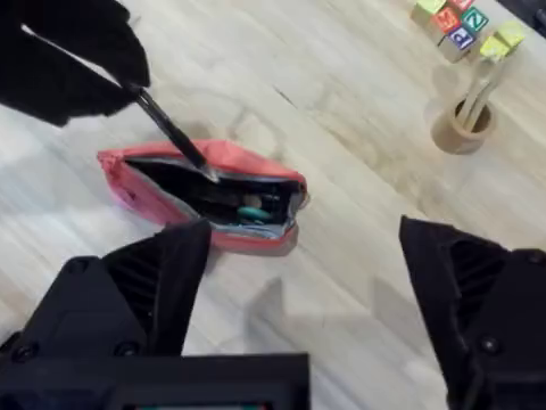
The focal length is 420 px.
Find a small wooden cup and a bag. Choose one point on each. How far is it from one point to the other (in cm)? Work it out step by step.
Small wooden cup: pixel (458, 141), depth ≈ 50.2 cm
Bag: pixel (250, 204), depth ≈ 47.6 cm
Gap across the image ≈ 25.9 cm
Depth gap = 50.2 - 47.6 = 2.6 cm
Straight-line distance = √(gap across the image² + depth gap²) = √(25.9² + 2.6²) = 26.0 cm
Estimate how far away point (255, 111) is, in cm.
53.3
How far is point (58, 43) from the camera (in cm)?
24.2
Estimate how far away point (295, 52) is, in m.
0.554
